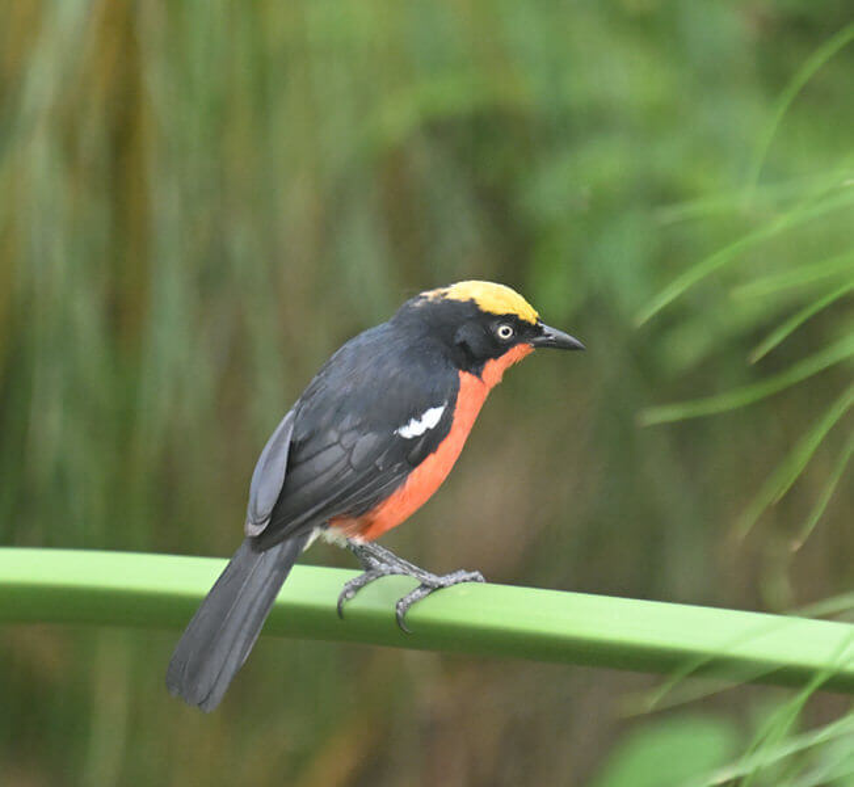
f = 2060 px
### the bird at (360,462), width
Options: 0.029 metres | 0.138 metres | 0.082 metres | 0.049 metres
0.082 metres

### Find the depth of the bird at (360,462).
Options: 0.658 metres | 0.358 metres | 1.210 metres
0.658 metres

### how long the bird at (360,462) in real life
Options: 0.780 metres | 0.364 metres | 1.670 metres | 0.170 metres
0.170 metres

